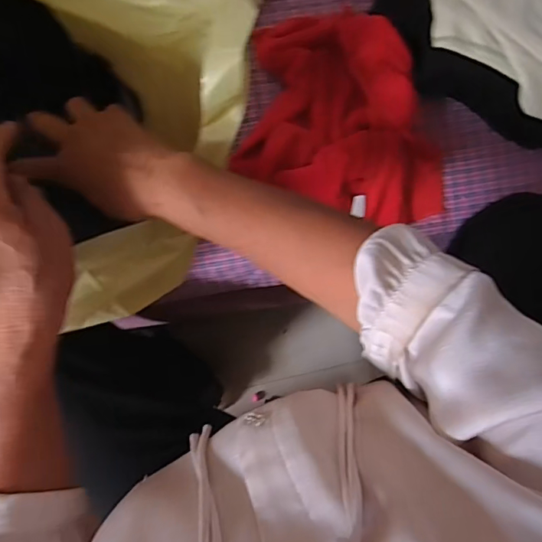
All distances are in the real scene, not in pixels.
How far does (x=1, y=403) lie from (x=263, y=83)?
0.446m

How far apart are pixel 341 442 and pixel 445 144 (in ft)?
1.442

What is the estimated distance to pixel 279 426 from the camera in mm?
269

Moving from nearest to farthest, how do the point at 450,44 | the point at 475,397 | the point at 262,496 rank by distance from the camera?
the point at 475,397, the point at 262,496, the point at 450,44

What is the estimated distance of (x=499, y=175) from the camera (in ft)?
1.821

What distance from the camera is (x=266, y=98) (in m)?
0.583

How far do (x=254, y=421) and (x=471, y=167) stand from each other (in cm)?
43.4

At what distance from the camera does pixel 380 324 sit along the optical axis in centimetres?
28.3

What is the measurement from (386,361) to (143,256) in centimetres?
23.2

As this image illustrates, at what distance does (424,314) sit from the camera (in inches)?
10.49

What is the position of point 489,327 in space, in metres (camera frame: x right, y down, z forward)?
(0.120, 0.031, 0.242)

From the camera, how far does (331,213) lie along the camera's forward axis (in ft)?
1.086

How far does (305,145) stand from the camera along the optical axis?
1.786ft

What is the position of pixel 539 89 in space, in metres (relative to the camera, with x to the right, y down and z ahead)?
(0.282, -0.189, 0.482)

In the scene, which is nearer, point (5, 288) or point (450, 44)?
point (5, 288)

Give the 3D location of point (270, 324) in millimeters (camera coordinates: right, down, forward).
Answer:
(2, 109, 922)

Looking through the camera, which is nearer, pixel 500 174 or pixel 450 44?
pixel 450 44

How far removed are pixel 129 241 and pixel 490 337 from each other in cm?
30.3

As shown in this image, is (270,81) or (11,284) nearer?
(11,284)

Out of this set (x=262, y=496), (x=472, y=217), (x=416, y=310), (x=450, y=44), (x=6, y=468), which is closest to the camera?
(x=262, y=496)

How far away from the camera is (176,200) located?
1.157ft

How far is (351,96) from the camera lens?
1.756ft
